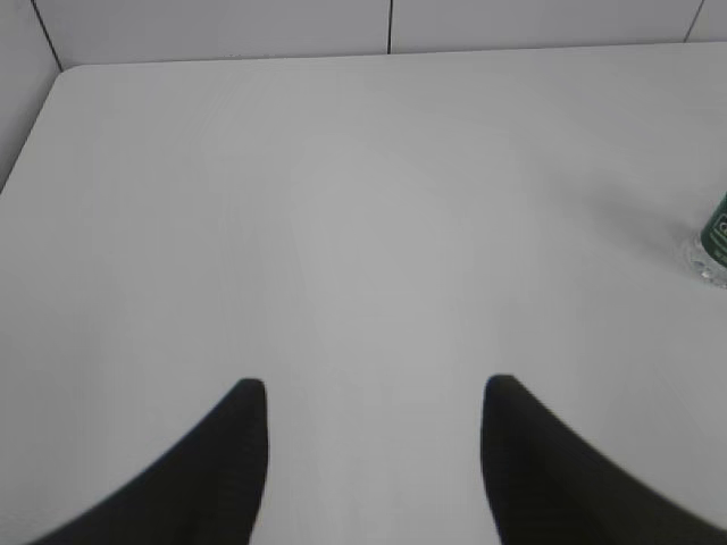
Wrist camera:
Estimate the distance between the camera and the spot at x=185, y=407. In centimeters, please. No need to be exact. 37 cm
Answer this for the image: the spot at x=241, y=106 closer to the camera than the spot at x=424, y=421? no
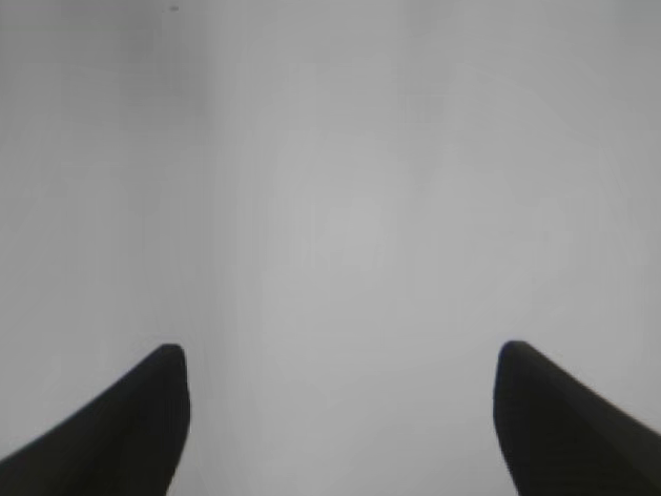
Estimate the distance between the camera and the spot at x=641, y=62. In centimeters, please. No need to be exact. 21 cm
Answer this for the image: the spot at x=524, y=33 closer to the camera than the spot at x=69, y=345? yes
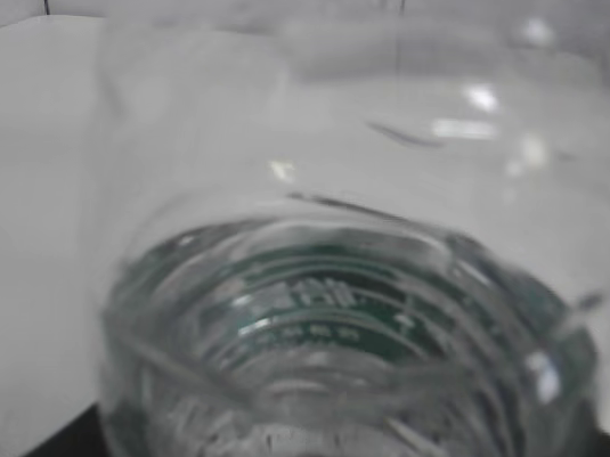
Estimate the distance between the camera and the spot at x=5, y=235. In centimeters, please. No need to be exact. 26 cm
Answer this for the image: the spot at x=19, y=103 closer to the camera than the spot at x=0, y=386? no
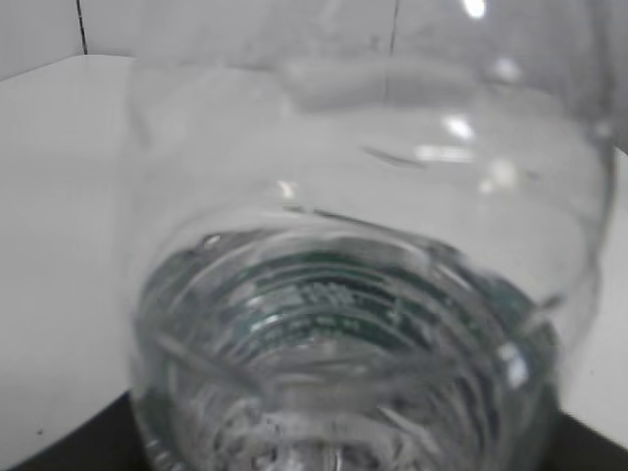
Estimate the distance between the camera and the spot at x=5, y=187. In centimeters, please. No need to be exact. 31 cm
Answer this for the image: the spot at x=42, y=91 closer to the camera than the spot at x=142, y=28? yes
